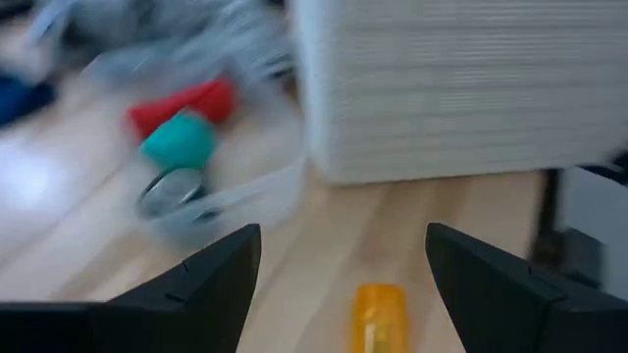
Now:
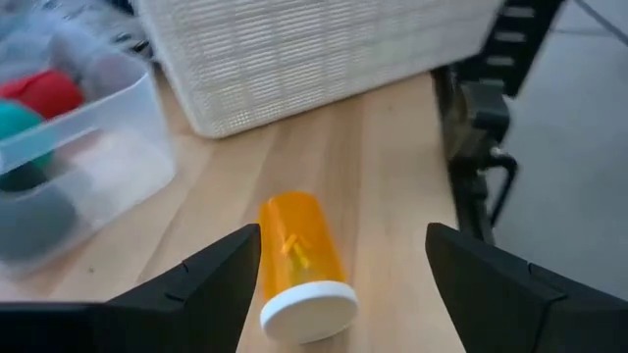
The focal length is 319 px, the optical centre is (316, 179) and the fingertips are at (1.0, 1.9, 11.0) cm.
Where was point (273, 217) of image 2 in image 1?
[369, 300]
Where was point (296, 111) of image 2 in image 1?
[406, 178]
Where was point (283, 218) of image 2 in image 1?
[376, 303]
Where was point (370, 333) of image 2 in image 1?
out of view
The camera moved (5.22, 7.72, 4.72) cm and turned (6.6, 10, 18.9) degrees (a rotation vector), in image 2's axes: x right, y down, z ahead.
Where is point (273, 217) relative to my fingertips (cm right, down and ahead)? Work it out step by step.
In image 1: (369, 300)
Lens distortion: small
With the camera's turn undone = (369, 300) rotated by (-6.6, -10, -18.9) degrees = (358, 324)
Shift in y = 324 - 217 = 107 px
Pixels from centre = 324 - 179 = 145 px
Depth = (focal length * move down - pixels from centre * move ahead) / shift = (319 * 7.72 - 145 * 4.72) / 107 = (2462.68 - 684.4) / 107 = 1778.28 / 107 = 16.6 cm
Right of the camera = (x - centre x) * depth / focal length = (273 - 316) * 16.6 / 319 = -2.2 cm
Down from the camera = (y - centre y) * depth / focal length = (217 - 179) * 16.6 / 319 = 2.0 cm
From the fingertips = (right, down, depth) - fingertips = (-2.2, 2.0, 16.6) - (1.0, 1.9, 11.0) = (-3.2, 0.1, 5.6) cm
Is that point where the fingertips would close? no
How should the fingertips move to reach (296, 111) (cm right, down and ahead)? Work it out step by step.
In image 1: (406, 178)
Lens distortion: small
With the camera's turn undone = (406, 178) rotated by (-6.6, -10, -18.9) degrees = (350, 194)
Shift in y = 194 - 111 = 83 px
Pixels from centre = 194 - 179 = 15 px
Depth = (focal length * move down - pixels from centre * move ahead) / shift = (319 * 7.72 - 15 * 4.72) / 83 = (2462.68 - 70.8) / 83 = 2391.88 / 83 = 28.8 cm
Right of the camera = (x - centre x) * depth / focal length = (296 - 316) * 28.8 / 319 = -1.8 cm
Down from the camera = (y - centre y) * depth / focal length = (111 - 179) * 28.8 / 319 = -6.1 cm
From the fingertips = (right, down, depth) - fingertips = (-1.8, -6.1, 28.8) - (1.0, 1.9, 11.0) = (-2.8, -8.0, 17.8) cm
Is that point where the fingertips would close? no
